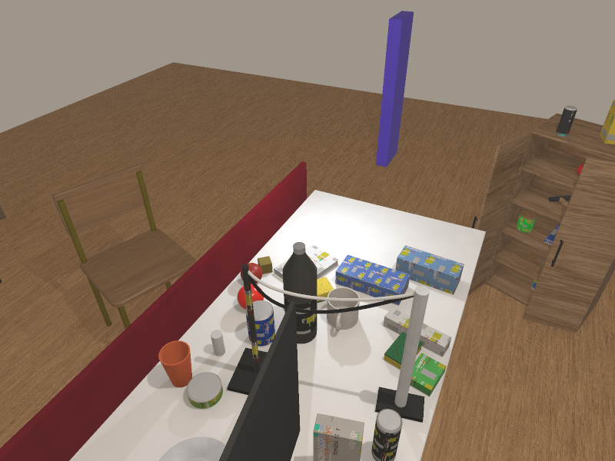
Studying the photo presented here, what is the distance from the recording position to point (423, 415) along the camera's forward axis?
105.5 centimetres

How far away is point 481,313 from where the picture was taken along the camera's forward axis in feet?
8.39

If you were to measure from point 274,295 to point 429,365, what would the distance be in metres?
0.50

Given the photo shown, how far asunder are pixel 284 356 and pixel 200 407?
529 mm

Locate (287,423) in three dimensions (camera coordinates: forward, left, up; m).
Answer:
(0.763, 0.033, -0.327)

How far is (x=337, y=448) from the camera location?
0.88 metres

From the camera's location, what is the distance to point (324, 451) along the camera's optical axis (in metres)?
0.90

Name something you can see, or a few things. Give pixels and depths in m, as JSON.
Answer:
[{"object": "mug", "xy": [345, 317], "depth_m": 1.254}, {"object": "box", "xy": [427, 374], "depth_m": 1.129}, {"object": "cylinder", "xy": [217, 343], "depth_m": 1.181}, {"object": "cup", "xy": [175, 356], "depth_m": 1.145}]

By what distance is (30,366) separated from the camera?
229.0 centimetres

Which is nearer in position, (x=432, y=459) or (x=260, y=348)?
(x=260, y=348)

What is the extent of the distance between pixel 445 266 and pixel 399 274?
0.475 feet

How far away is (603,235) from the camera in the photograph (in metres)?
2.08

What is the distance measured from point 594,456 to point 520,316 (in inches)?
31.10

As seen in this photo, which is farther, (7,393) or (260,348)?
(7,393)

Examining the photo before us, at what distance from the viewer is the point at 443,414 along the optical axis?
205.8 centimetres

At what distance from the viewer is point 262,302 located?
4.007 ft

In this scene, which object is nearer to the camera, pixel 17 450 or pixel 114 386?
pixel 17 450

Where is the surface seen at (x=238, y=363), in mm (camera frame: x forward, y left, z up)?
(1178, 180, -346)
